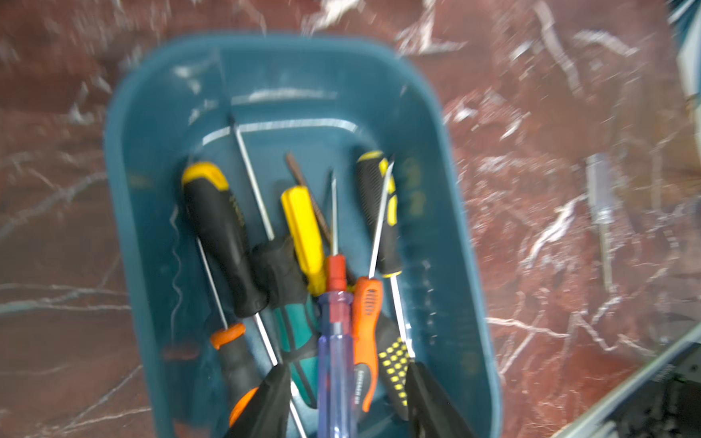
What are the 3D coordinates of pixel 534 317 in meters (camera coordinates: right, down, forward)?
(0.180, 0.091, 0.265)

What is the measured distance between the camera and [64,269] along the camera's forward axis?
0.471 feet

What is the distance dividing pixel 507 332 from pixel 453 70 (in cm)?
23.6

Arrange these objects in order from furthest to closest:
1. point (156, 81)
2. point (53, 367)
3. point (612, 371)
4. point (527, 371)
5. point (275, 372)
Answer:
point (612, 371)
point (527, 371)
point (53, 367)
point (156, 81)
point (275, 372)

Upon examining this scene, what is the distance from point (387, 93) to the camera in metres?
0.17

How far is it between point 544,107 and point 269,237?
0.32m

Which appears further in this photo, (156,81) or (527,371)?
(527,371)

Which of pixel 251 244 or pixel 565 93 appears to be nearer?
pixel 251 244

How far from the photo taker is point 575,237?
11.69 inches

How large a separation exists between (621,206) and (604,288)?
0.334ft

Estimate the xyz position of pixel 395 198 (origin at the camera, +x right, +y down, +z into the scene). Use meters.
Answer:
(0.032, -0.014, 0.192)

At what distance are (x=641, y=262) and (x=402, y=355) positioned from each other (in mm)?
367

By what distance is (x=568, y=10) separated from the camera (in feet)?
1.08

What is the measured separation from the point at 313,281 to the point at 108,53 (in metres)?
0.18

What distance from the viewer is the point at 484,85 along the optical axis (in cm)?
26.8

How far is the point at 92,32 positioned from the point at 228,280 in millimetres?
159

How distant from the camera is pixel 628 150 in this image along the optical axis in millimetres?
350

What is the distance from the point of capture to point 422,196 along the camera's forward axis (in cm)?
18.1

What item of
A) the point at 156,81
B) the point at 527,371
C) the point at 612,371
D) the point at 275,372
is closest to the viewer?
the point at 275,372

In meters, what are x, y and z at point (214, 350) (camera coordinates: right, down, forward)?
(-0.080, 0.072, 0.155)

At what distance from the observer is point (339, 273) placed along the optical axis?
0.553 ft

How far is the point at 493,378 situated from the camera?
15.7 cm
